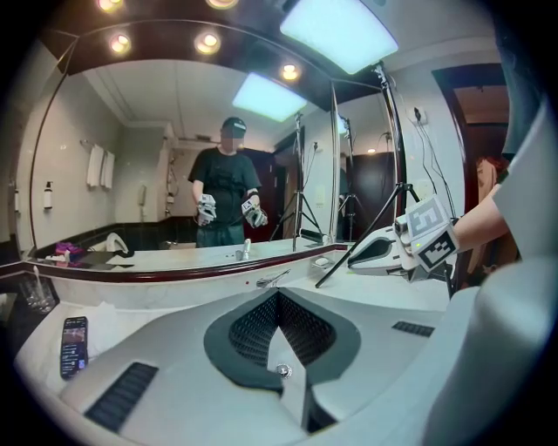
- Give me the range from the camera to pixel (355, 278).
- About 533 millimeters.
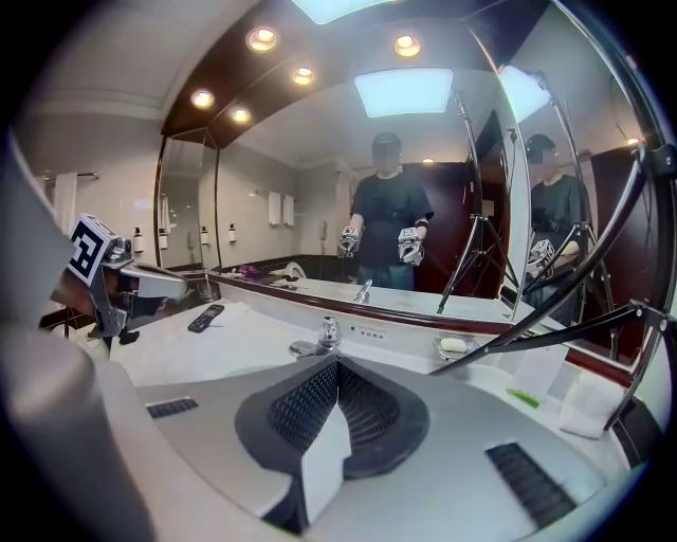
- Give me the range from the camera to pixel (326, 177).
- About 1884 millimeters.
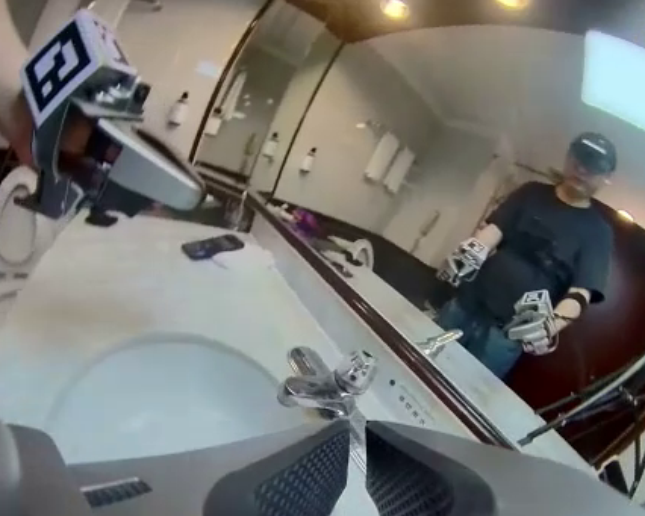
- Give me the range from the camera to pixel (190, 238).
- About 690 millimeters.
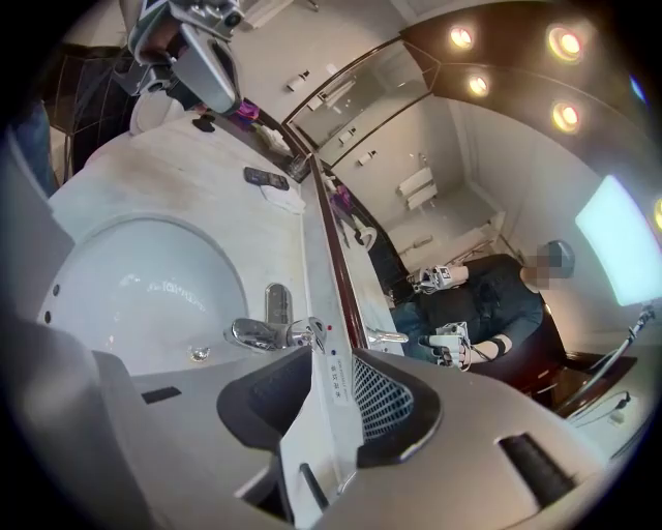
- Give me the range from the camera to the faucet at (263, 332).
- About 186 millimeters.
